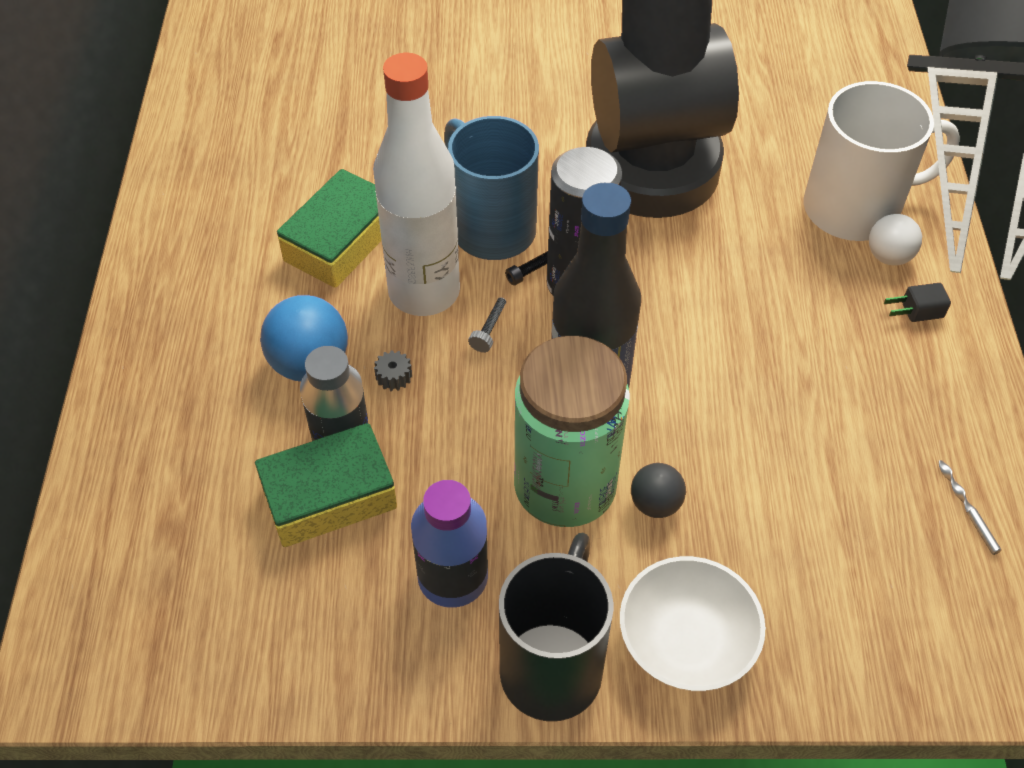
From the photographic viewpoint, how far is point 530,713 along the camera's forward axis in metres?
0.792

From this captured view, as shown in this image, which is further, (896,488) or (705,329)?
(705,329)

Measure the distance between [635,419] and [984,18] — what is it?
1.496 feet

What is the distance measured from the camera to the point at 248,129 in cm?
112.4

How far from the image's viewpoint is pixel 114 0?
1.264 m

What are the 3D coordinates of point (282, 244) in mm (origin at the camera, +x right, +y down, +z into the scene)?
(-190, -116, 1007)

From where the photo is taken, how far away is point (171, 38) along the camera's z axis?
3.936ft

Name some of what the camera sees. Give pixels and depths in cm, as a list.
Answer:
- ball (300,333): 90.5 cm
- mug (864,173): 98.3 cm

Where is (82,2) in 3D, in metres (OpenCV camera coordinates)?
(-0.413, -0.367, 1.168)

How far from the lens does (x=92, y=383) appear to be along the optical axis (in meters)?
0.953

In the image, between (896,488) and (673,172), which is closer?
(896,488)

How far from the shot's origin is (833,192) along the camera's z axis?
101.6cm

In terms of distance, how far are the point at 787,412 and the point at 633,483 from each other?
0.152 m

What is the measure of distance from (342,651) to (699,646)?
0.793ft

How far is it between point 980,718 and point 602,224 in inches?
16.07

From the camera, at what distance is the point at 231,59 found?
46.51 inches

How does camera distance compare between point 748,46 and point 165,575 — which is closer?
point 165,575

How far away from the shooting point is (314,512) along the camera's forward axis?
84.6 cm
